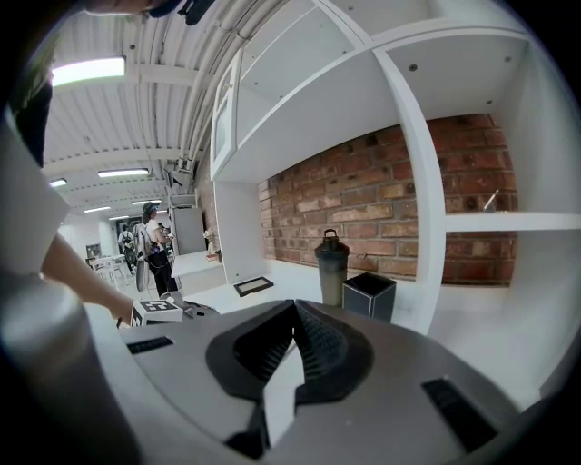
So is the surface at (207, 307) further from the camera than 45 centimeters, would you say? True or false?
false
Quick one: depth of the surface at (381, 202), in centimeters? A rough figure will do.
approximately 38 centimeters
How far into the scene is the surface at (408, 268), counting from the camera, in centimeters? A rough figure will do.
approximately 34 centimeters
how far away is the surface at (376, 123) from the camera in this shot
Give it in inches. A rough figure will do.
approximately 11 inches
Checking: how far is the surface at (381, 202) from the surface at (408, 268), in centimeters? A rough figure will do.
approximately 22 centimeters
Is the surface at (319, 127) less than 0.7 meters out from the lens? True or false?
true
